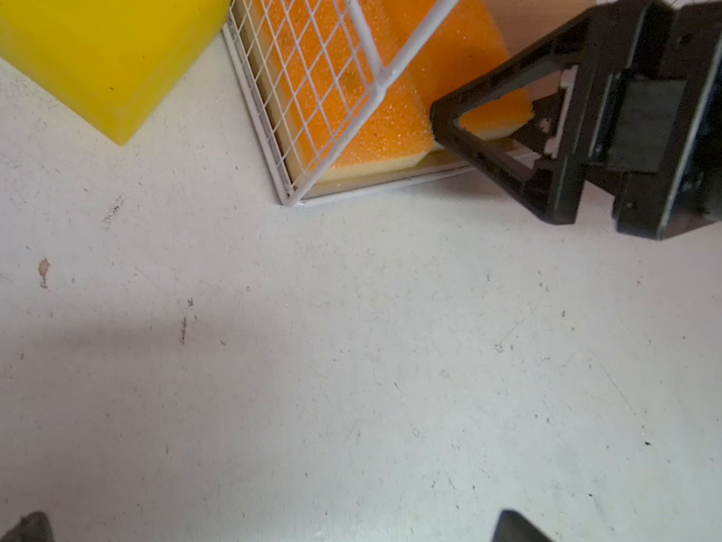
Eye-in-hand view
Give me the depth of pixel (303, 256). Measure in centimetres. 20.7 cm
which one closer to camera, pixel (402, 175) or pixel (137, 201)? pixel (137, 201)
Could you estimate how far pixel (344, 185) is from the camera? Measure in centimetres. 21.8 cm
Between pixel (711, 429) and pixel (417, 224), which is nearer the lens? pixel (417, 224)
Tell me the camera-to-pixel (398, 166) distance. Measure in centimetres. 22.7 cm
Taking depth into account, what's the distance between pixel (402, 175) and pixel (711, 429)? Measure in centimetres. 24.8 cm
